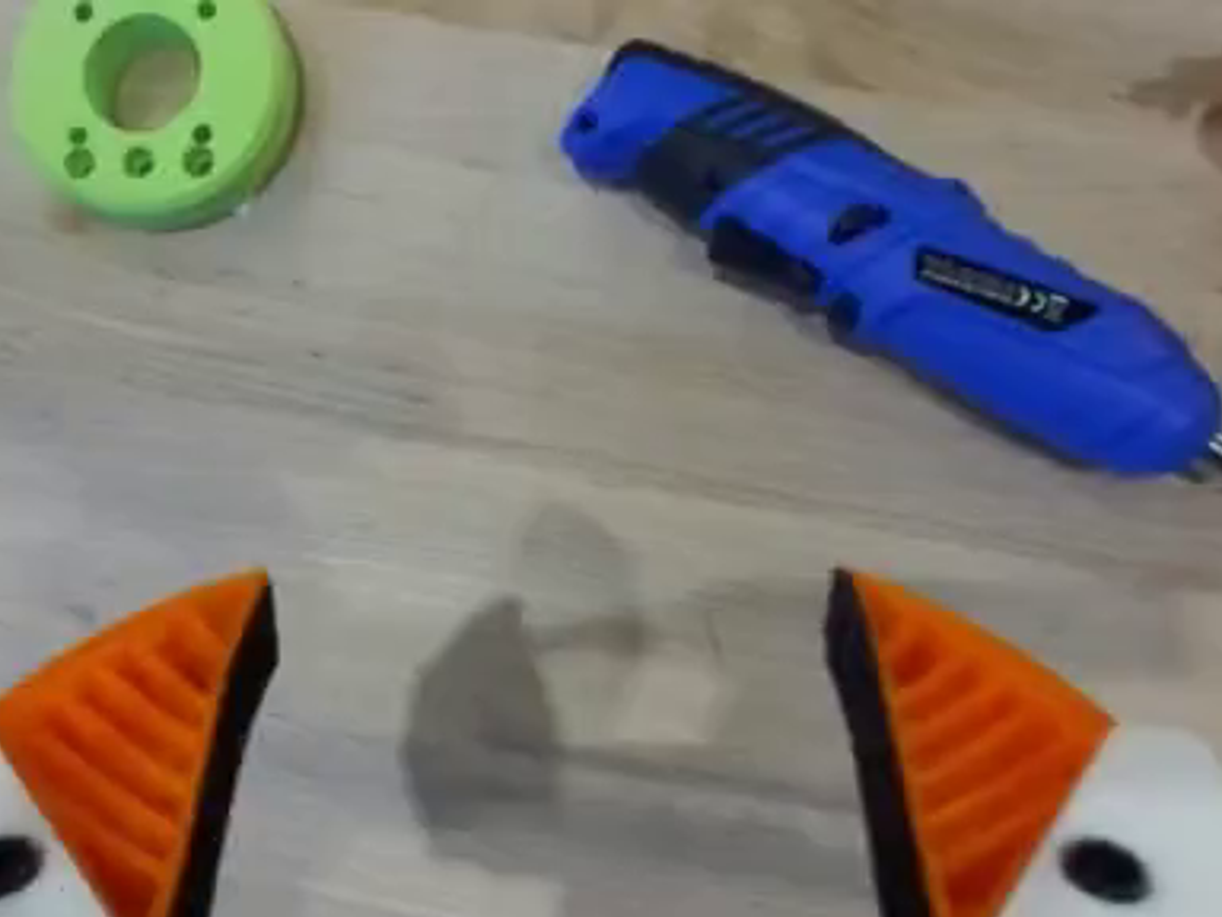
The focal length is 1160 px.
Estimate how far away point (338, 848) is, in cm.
36.6
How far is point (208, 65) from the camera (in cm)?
36.1
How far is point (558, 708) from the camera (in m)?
0.364
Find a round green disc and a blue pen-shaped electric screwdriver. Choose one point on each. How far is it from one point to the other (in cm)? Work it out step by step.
Round green disc: at (157, 176), depth ≈ 36.1 cm
Blue pen-shaped electric screwdriver: at (857, 237), depth ≈ 32.6 cm
Offset in the image plane ≈ 20.9 cm
Depth offset = 36.1 − 32.6 = 3.5 cm
Distance = √(offset in the image plane² + depth offset²) = √(20.9² + 3.5²) = 21.2 cm
